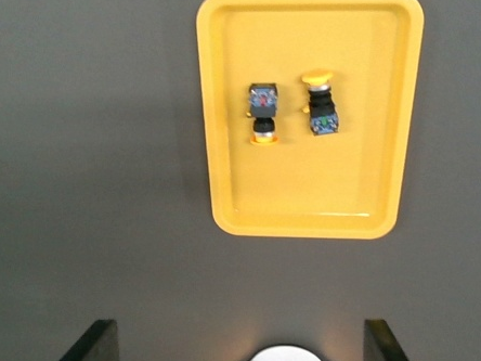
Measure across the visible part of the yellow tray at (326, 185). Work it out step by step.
Physical size ≈ 26.6 cm
Edges: (204, 114), (410, 114)
Size in the image = 410 - 204 = 206 px
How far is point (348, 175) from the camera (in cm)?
60.4
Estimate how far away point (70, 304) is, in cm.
76.4
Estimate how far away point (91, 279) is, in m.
0.733
